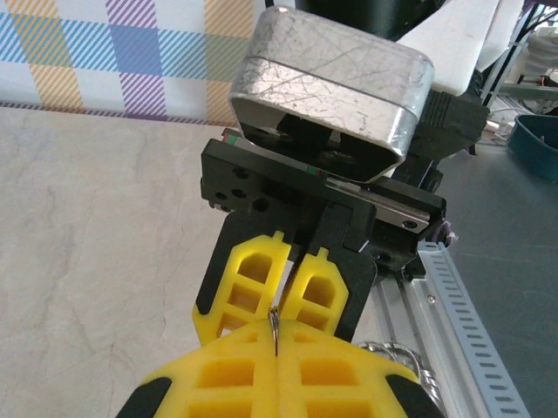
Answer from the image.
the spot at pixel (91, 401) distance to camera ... 30.0 cm
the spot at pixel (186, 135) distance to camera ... 66.2 cm
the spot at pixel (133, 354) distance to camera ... 33.5 cm
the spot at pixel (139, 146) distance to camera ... 61.6 cm
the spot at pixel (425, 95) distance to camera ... 7.1 cm
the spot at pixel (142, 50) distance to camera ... 65.8 cm
